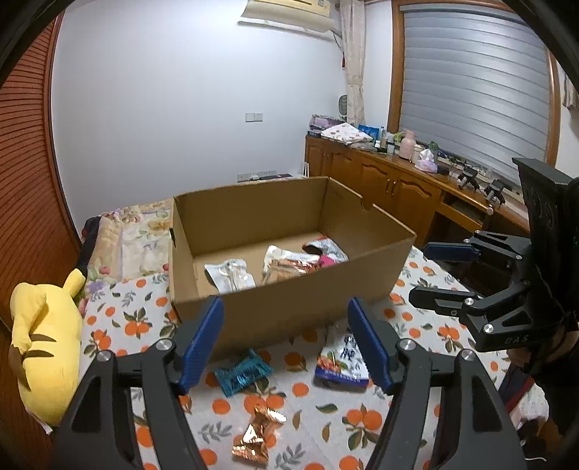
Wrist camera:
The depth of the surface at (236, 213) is 39.7 centimeters.
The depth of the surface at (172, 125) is 156.0 centimeters.
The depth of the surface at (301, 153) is 232.7 centimeters.
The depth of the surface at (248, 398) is 19.6 centimeters.
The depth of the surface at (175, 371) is 6.1 centimeters.
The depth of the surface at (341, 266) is 22.2 centimeters.
